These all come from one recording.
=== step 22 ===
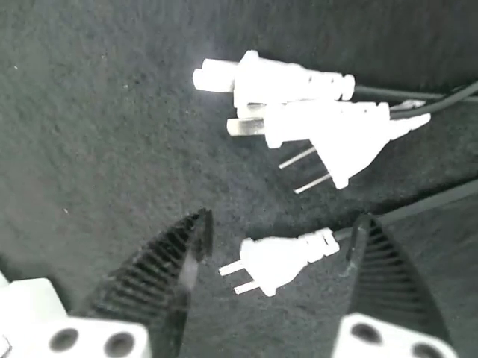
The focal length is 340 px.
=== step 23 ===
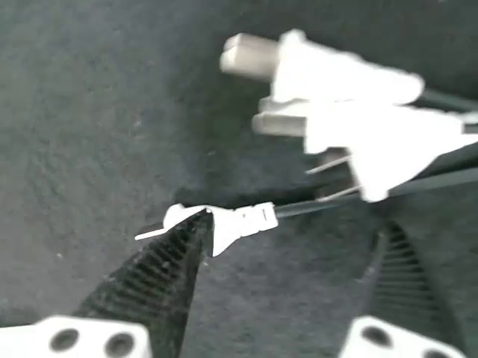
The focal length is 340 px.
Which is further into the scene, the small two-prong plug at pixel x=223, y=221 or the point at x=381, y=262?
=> The small two-prong plug at pixel x=223, y=221
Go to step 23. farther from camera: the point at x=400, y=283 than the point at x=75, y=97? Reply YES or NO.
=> NO
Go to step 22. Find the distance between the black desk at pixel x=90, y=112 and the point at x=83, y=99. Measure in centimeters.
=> 0.6 centimeters
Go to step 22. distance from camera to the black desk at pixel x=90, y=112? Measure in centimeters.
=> 15.3 centimeters
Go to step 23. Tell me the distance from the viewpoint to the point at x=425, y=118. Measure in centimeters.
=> 10.4 centimeters
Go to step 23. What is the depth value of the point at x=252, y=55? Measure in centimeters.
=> 10.0 centimeters
